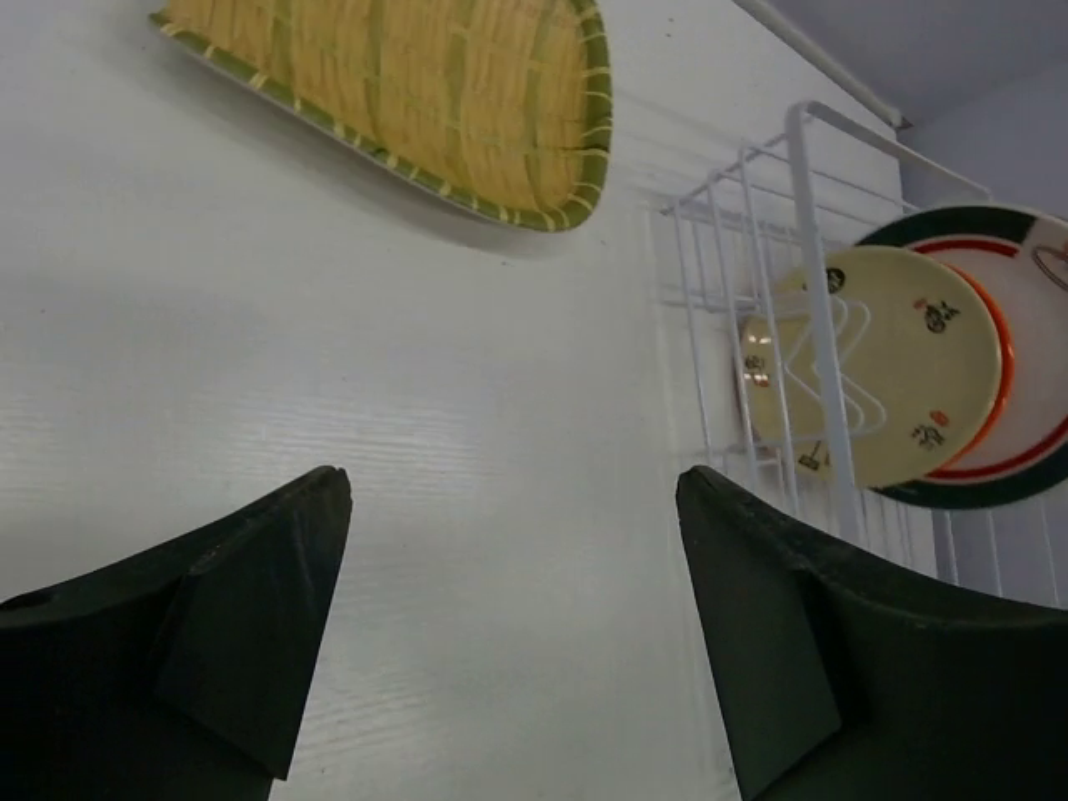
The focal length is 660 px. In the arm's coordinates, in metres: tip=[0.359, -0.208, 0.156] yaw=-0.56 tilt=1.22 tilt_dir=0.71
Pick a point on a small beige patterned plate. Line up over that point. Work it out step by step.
Small beige patterned plate: at (876, 374)
Spot straight below the gripper: (297, 513)
Offset right in the image ≈ 0.316 m
Offset up in the image ≈ 0.092 m
Image right, in the arm's axes = (cos(yaw), sin(yaw)) = (cos(-0.56), sin(-0.56)) = (0.847, -0.531)
Image up, in the arm's axes = (-sin(yaw), cos(yaw)) = (0.531, 0.847)
Move = offset right × image right + offset up × image up = 0.316 × (0.847, -0.531) + 0.092 × (0.531, 0.847) = (0.317, -0.090) m
Target = tip + move = (0.359, -0.208) + (0.317, -0.090) = (0.676, -0.298) m
Length of the move = √(0.317² + (-0.090)²) = 0.330 m
Already lined up (within 0.02 m)? 0.330 ≥ 0.02, so no
